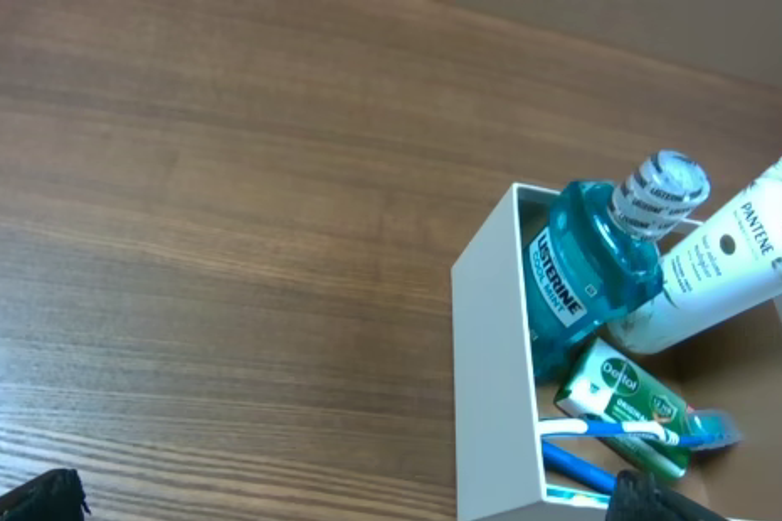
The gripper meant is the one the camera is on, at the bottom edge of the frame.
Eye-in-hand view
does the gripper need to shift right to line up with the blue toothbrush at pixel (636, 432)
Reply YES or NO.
YES.
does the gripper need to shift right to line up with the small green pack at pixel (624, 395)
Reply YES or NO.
YES.
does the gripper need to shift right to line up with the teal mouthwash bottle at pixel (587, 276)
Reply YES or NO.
YES.
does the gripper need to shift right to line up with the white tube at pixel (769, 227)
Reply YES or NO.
YES.
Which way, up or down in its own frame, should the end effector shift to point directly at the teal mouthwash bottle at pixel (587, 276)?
Down.
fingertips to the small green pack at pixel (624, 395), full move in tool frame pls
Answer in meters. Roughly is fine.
Right by 0.18 meters, down by 0.14 meters and forward by 0.23 meters.
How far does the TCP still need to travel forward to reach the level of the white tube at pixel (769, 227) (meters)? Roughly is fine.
Around 0.20 meters.
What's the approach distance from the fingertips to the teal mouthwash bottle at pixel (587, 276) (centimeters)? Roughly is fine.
Around 20 centimeters.
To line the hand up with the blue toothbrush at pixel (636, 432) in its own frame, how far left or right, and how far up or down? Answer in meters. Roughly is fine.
Right by 0.18 meters and down by 0.15 meters.
